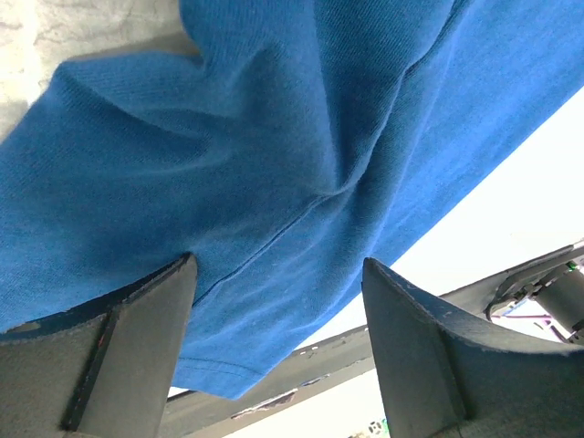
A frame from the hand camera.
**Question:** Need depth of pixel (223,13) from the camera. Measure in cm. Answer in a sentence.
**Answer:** The camera sees pixel (223,13) at a depth of 8.5 centimeters.

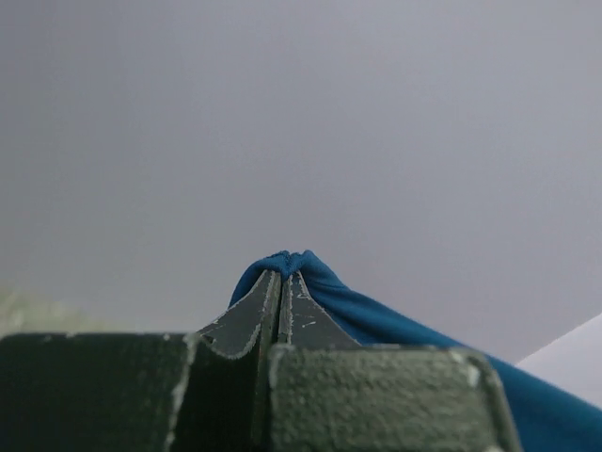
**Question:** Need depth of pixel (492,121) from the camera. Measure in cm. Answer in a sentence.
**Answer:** The camera sees pixel (492,121) at a depth of 51.2 centimeters.

